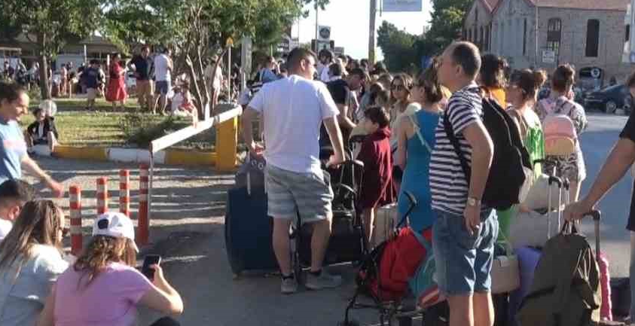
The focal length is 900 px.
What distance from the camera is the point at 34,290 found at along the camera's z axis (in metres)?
4.83

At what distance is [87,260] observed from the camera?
432 centimetres

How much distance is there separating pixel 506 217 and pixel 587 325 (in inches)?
64.9

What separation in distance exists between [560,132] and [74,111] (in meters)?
20.6

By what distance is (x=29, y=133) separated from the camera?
52.6 ft

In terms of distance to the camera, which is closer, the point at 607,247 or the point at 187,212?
the point at 607,247

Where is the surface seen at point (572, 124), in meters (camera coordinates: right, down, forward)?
(2.32, -0.35, 8.07)

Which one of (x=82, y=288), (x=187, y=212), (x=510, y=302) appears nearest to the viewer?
(x=82, y=288)

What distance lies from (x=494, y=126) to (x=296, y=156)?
2486 mm

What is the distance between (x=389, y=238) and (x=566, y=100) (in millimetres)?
3299

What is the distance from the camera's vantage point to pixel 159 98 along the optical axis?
24.2m

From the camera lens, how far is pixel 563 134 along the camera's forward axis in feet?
26.1

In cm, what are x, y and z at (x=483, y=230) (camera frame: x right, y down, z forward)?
(88, 36, 472)

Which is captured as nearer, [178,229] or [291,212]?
[291,212]

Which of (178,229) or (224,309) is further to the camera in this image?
(178,229)

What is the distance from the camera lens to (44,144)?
15.9m

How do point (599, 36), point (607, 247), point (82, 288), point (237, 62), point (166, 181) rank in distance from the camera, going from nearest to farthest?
point (82, 288) → point (607, 247) → point (166, 181) → point (237, 62) → point (599, 36)

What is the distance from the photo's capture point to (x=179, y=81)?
77.1 feet

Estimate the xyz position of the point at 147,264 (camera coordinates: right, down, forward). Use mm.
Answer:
(-851, 509, 4543)

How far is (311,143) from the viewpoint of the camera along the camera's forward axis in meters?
6.91

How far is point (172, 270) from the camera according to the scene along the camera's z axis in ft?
25.7

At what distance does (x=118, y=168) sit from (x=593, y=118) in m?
24.1

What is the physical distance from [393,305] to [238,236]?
77.4 inches
